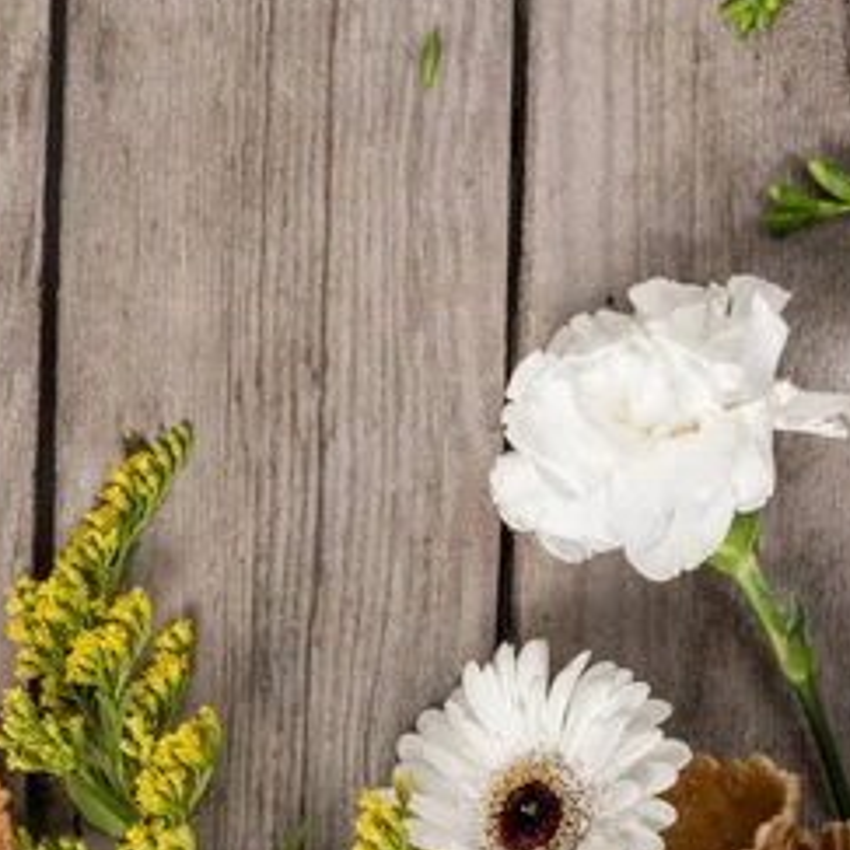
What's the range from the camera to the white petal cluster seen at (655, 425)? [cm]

Approx. 78 cm

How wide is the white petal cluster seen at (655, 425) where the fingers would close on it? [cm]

Approx. 7 cm

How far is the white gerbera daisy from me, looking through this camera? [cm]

Approx. 80 cm

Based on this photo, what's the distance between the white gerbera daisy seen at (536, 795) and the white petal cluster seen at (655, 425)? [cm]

Approx. 9 cm

